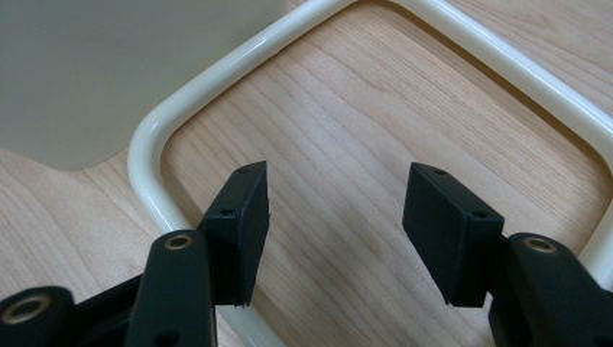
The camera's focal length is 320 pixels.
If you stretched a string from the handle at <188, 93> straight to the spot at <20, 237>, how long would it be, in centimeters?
8.5 centimeters
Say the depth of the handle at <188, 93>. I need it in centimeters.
12.9 centimeters
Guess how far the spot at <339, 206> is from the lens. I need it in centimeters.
12.7 centimeters
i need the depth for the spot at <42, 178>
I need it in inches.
5.1 inches
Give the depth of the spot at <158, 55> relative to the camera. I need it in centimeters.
11.4 centimeters
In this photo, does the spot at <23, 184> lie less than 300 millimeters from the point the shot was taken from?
yes
